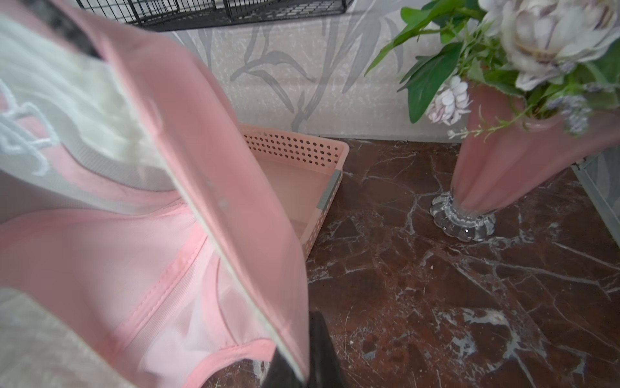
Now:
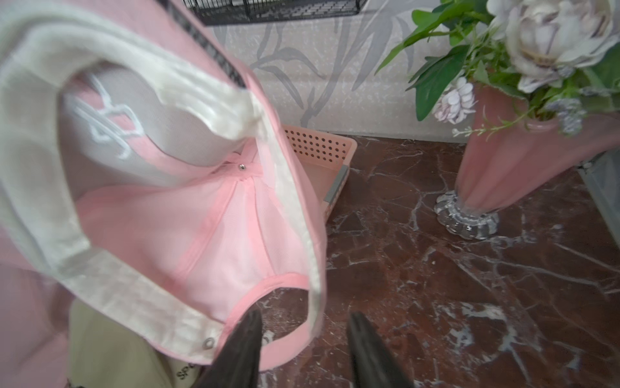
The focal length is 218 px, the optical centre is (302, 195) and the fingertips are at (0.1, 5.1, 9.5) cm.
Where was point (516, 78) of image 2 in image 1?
[513, 75]
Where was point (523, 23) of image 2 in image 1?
[519, 17]
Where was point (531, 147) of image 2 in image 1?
[529, 146]
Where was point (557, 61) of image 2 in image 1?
[558, 56]
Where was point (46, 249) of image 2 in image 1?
out of view
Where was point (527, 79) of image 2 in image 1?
[525, 76]
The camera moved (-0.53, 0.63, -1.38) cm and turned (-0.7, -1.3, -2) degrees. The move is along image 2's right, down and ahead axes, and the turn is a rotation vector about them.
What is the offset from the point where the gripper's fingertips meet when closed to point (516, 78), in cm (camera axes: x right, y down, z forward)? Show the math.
In image 1: (513, 75)
Lens distortion: small, but non-square pixels can throw off triangulation
Depth by eye ≈ 17.0 cm
Right of the camera ≈ 16.7 cm
Down from the camera ≈ -8.5 cm
Offset = (right, down, depth) - fingertips = (16.7, -8.5, 17.0) - (0.1, 5.1, 9.5) = (16.6, -13.6, 7.5) cm
Would closing now pinch that exact spot? no
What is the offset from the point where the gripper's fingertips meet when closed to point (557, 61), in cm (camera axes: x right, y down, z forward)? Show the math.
In image 1: (558, 56)
Lens distortion: small
Corrected for the turn = (558, 56) rotated by (0.7, 1.3, 2) degrees = (577, 58)
Parallax in x = 577 - 557 = 20 px
Pixels from centre = 577 - 302 = 275 px
Depth = (focal length × move right - pixels from centre × move ahead) / parallax = (218 × (-0.53) - 275 × (-1.38)) / 20 = (-115.54 - (-379.5)) / 20 = 263.96 / 20 = 13.2 cm
Right of the camera ≈ 15.5 cm
Down from the camera ≈ -7.6 cm
Offset = (right, down, depth) - fingertips = (15.5, -7.6, 13.2) - (0.1, 5.1, 9.5) = (15.4, -12.7, 3.7) cm
Would closing now pinch that exact spot? no
